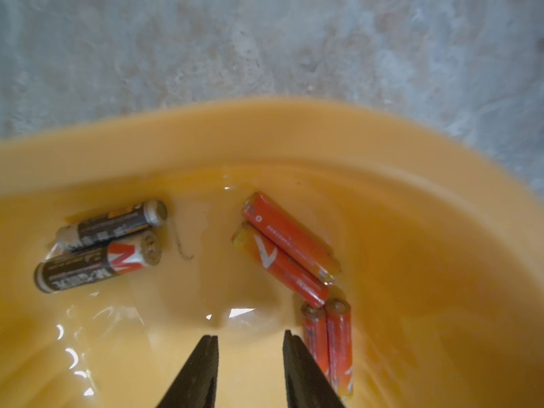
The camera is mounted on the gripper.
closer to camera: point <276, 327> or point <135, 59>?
Point <135, 59>

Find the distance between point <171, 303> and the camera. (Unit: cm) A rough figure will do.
9 cm

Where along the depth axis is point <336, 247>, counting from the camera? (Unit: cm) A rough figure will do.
9 cm

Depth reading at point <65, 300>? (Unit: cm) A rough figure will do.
9 cm

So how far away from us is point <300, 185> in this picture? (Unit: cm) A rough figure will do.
9 cm

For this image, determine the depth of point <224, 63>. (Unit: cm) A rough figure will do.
8 cm

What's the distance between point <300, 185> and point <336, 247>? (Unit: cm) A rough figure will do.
3 cm

